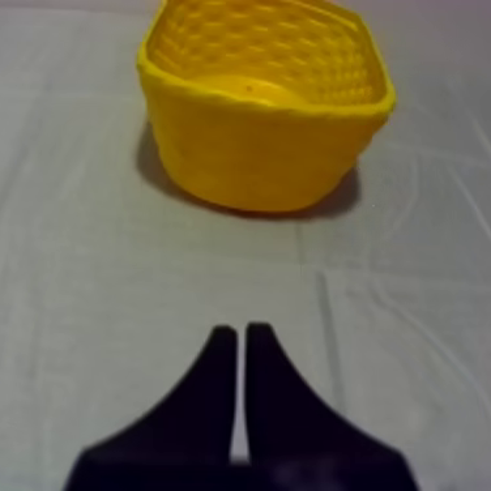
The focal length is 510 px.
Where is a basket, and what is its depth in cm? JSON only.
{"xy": [263, 105], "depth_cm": 28.9}
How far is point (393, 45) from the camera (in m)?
0.636
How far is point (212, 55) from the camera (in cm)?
47.2
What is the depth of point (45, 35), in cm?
49.5
